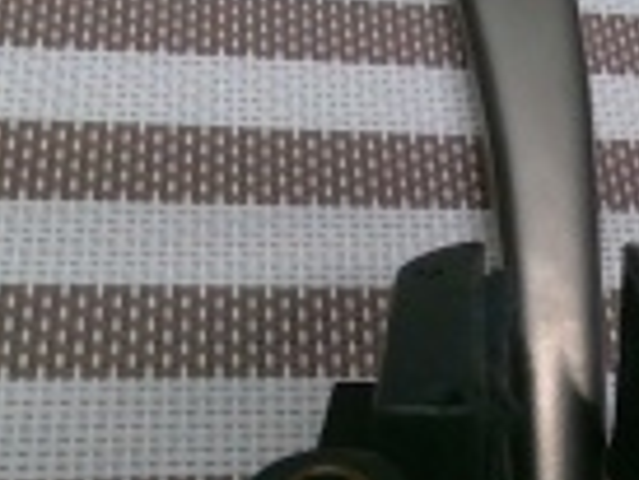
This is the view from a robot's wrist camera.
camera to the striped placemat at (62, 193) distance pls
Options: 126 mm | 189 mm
126 mm

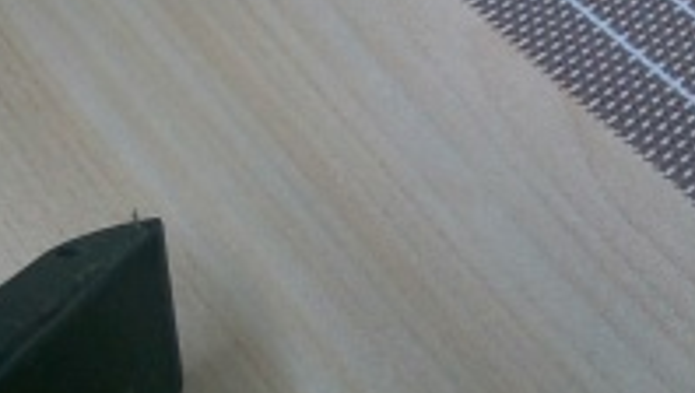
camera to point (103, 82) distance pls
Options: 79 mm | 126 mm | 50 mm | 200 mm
126 mm

